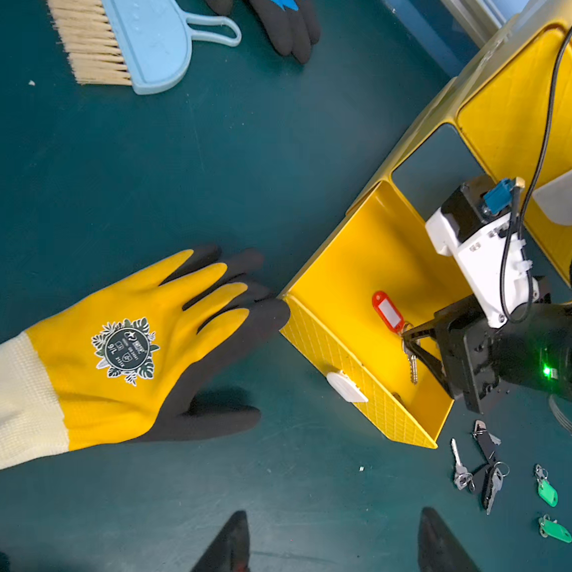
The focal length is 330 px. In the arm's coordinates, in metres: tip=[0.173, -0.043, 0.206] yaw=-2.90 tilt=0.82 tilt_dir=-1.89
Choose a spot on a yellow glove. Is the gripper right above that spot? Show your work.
Yellow glove: pixel (99, 376)
Where the gripper would land: (216, 436)
Gap right in the picture: about -0.075 m
Gap up in the picture: about 0.039 m
Picture right, in the arm's axes = (cos(yaw), sin(yaw)) = (cos(-2.90), sin(-2.90)) = (-0.971, -0.239)
Picture up, in the arm's axes = (-sin(yaw), cos(yaw)) = (0.239, -0.971)
Move = gap right * picture right + gap up * picture up = -0.075 * (-0.971, -0.239) + 0.039 * (0.239, -0.971) = (0.082, -0.020) m
Target = tip + move = (0.173, -0.043) + (0.082, -0.020) = (0.255, -0.063) m
Distance to move = sqrt(0.082^2 + (-0.020)^2) = 0.084 m
Lined up (within 0.02 m)? 0.084 >= 0.02, so no
